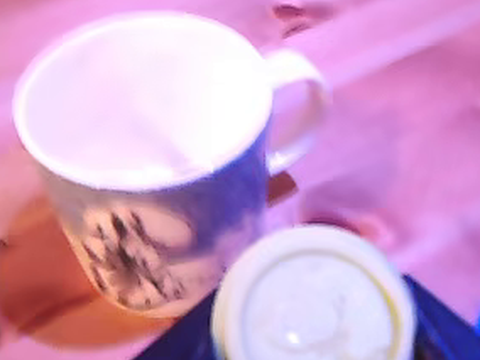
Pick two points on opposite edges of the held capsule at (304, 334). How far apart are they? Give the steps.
Physical size ≈ 2.9 cm
Opposite edges: (209, 327), (413, 344)
Size in pixels = sqrt((413 - 209)^2 + (344 - 327)^2) = 205 px
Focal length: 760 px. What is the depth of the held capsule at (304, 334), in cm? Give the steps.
Distance = focal length * physical size / size in pixels = 760 * 2.9 / 205 = 10.8 cm
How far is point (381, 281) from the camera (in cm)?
11.5
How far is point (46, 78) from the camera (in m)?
0.262
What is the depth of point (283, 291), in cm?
11.4
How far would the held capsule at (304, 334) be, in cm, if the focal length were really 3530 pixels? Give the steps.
Distance = focal length * physical size / size in pixels = 3530 * 2.9 / 205 = 49.9 cm
